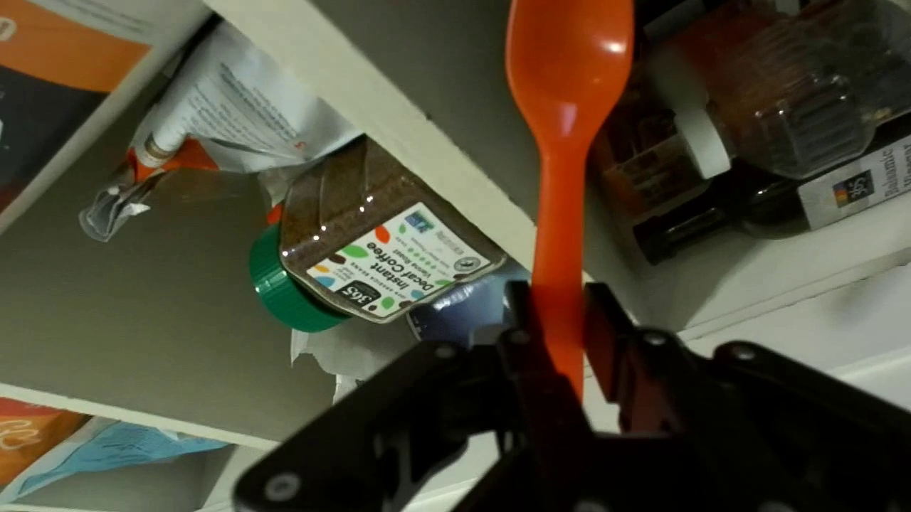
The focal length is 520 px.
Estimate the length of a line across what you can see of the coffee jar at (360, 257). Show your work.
Actual span ≈ 8.5 cm
Opposite edges: (287, 192), (414, 305)
Apparent span = √((414 − 287)² + (305 − 192)²) = 170 px
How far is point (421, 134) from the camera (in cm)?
17.9
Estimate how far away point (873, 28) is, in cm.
24.5
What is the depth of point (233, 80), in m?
0.211
